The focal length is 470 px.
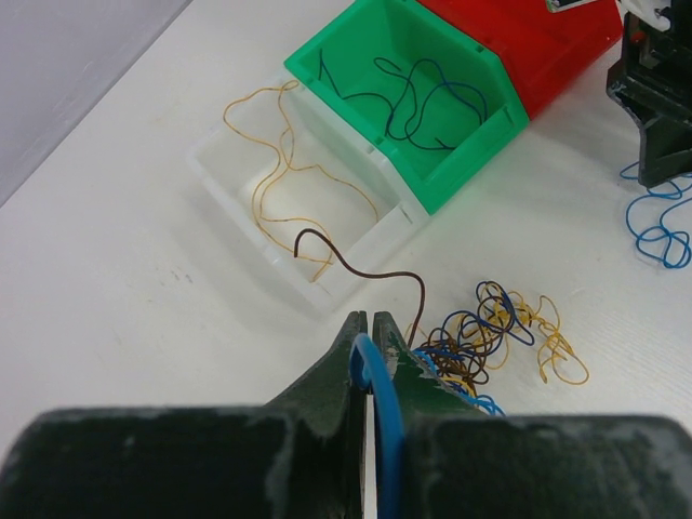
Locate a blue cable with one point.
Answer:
(384, 401)

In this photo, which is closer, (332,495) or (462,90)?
(332,495)

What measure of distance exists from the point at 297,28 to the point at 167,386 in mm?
401

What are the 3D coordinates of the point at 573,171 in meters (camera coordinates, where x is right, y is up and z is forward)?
(0.200, 0.078, 0.397)

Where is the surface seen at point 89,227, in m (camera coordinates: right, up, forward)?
(-0.272, 0.034, 0.513)

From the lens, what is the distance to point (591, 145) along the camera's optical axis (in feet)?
1.314

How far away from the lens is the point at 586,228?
0.380m

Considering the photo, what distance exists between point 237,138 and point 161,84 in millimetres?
195

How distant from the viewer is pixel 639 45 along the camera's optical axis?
25.5 centimetres

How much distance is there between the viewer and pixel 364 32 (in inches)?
17.13

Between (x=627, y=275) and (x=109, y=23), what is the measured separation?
60.3 cm

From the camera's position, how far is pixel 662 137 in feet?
0.945

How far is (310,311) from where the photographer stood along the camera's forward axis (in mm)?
419

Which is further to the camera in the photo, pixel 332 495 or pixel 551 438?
pixel 332 495

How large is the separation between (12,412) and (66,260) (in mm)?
154

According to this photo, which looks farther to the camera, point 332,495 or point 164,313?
point 164,313

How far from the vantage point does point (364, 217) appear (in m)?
0.430

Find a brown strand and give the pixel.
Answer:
(389, 275)

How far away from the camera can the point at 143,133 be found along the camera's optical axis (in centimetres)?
53.6
